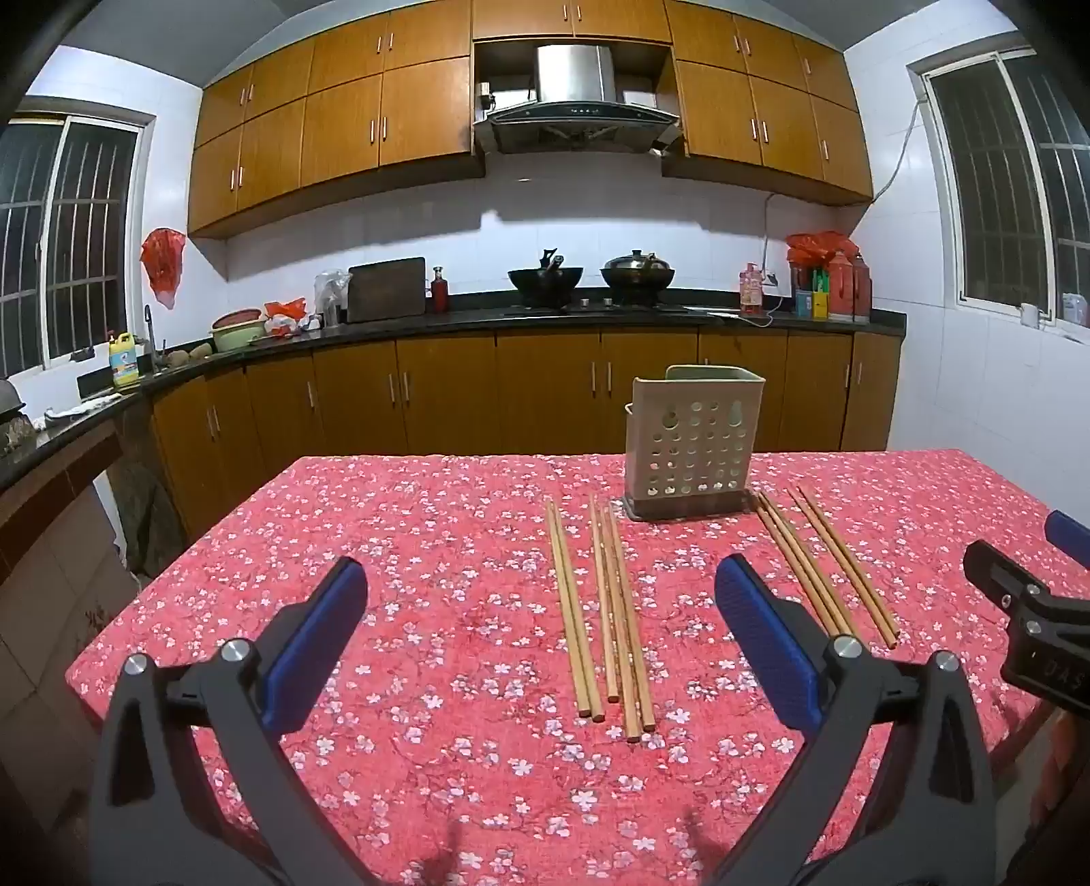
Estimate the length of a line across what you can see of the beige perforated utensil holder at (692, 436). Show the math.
Actual size ~ 16.2 cm
Opposite edges: (690, 517), (696, 364)
Size in pixels = sqrt((696 - 690)**2 + (517 - 364)**2) = 153 px
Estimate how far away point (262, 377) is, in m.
1.513
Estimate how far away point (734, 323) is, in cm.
146.6
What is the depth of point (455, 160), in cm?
150.1
